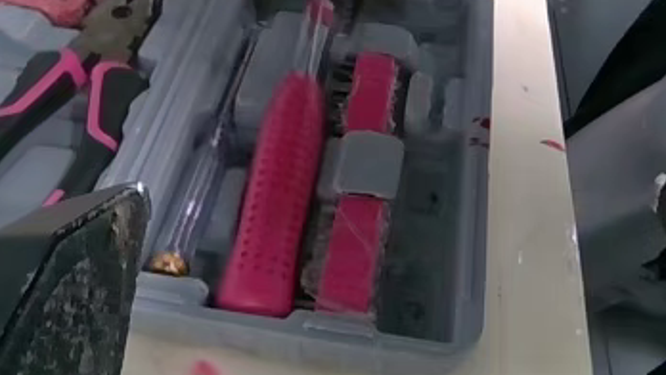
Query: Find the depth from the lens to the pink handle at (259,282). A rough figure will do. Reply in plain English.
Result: About 9 inches.
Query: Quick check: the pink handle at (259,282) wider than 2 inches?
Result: no
